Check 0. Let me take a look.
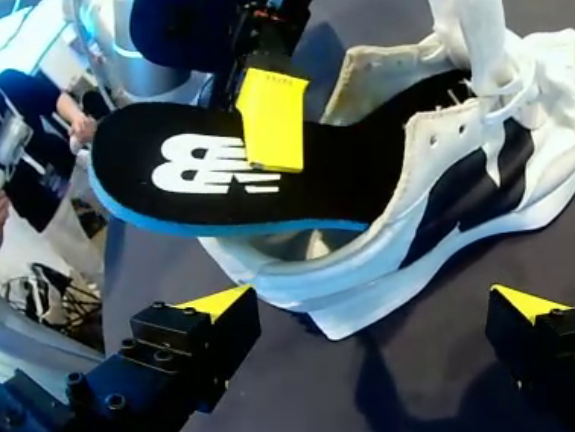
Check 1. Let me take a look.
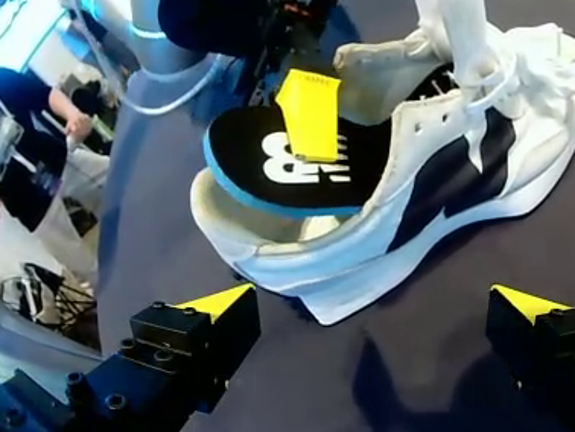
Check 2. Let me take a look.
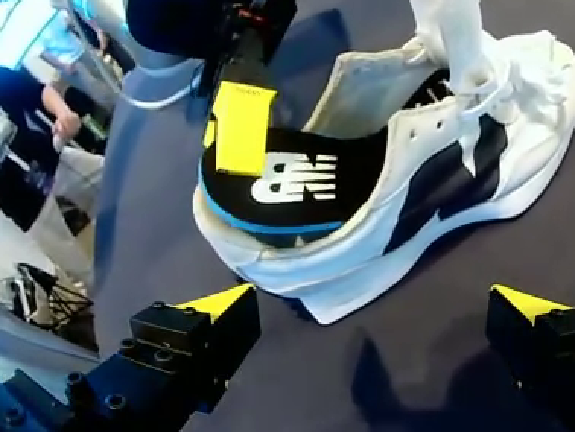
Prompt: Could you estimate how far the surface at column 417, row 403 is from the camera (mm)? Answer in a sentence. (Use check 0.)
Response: The depth is 160 mm.

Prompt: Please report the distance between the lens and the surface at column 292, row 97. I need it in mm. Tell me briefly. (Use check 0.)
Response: Estimated at 116 mm.

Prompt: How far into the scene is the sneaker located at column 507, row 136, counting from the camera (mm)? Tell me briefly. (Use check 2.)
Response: 147 mm.

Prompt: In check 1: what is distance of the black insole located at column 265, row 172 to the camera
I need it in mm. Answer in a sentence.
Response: It's about 134 mm away.

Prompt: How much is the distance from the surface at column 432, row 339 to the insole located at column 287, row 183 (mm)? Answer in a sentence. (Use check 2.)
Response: The distance is about 136 mm.

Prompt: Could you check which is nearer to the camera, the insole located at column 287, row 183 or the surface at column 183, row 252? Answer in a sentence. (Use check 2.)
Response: The insole located at column 287, row 183 is closest.

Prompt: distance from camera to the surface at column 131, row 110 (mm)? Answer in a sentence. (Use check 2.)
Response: That's 633 mm.

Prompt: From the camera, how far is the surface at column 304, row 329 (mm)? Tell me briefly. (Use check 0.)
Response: 225 mm, roughly.

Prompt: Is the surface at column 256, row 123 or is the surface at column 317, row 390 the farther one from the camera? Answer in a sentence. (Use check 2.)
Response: That's the surface at column 317, row 390.

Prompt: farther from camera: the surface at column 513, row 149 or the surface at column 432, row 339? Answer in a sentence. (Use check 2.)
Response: The surface at column 432, row 339, it's more distant.

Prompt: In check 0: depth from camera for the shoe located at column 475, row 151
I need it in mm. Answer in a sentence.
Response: Its depth is about 122 mm.

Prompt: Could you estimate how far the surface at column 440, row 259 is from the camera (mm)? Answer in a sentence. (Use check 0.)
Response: It's about 171 mm away.

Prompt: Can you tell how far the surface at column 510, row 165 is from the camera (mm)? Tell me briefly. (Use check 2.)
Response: Somewhere near 151 mm.

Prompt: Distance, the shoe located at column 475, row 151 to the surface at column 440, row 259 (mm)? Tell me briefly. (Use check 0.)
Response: Around 74 mm.

